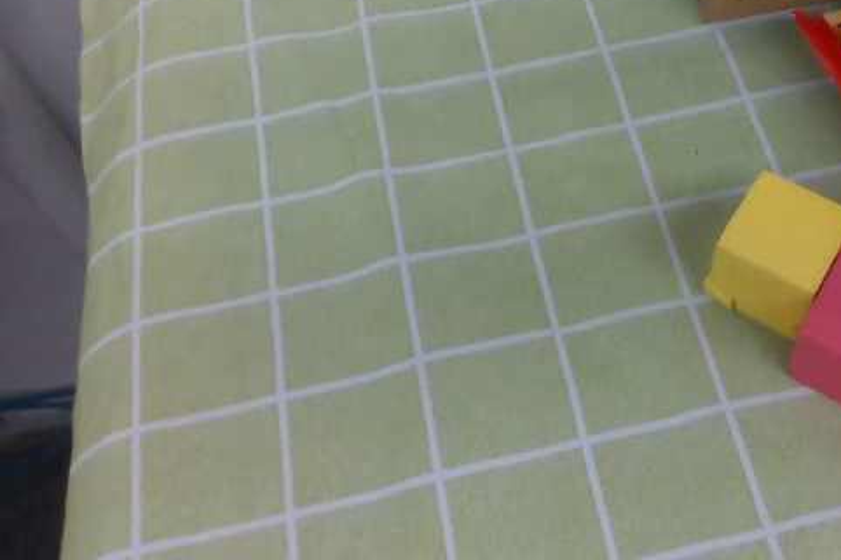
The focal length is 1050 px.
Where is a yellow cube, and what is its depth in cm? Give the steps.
Location: (777, 250)
Edge pixels: (747, 313), (809, 190)
Apparent size = sqrt((809 - 747)**2 + (313 - 190)**2) = 138 px
Real size ~ 4.7 cm
Depth = focal length * real size / apparent size = 1050 * 4.7 / 138 = 35.8 cm
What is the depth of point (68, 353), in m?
0.991
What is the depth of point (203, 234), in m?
0.398
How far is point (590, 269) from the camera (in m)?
0.380
